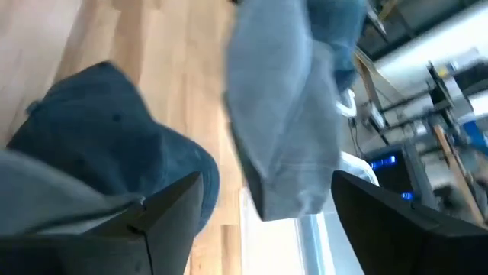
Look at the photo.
[request] Judging by the camera image, is 'the gripper is not to the left of the dark blue cap located at <100, 153>' false or true?
[reply] true
[request] Gust hitting the dark blue cap located at <100, 153> on its outward-facing side: would it move left or right in the photo?
[reply] right
[request] Does a band rising from the image's bottom edge touch the dark blue cap located at <100, 153> before it touches the grey cap located at <57, 195>?
[reply] no
[request] In the camera image, does the grey cap located at <57, 195> fail to be on the gripper's right?
[reply] yes
